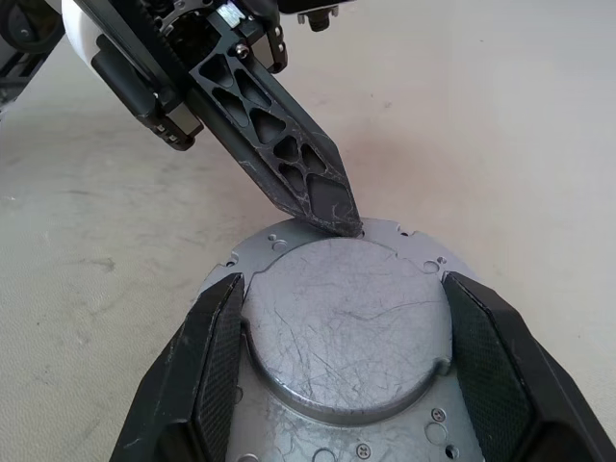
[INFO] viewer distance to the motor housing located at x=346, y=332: 4 inches
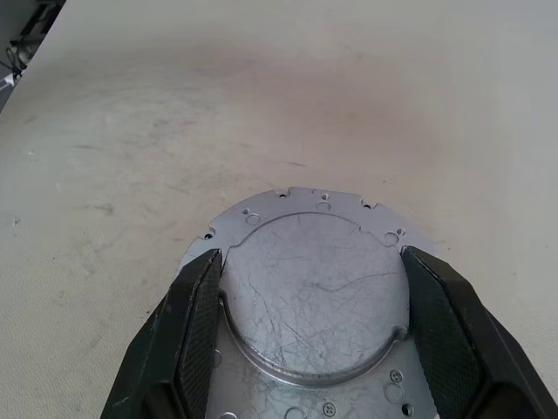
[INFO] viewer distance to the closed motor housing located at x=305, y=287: 4 inches
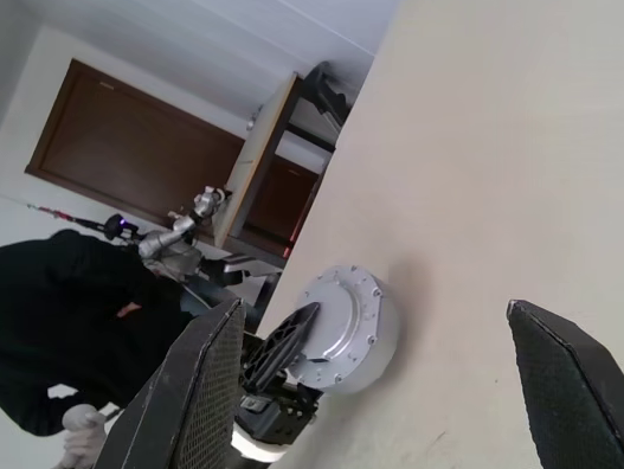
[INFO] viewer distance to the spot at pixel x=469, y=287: 11 inches
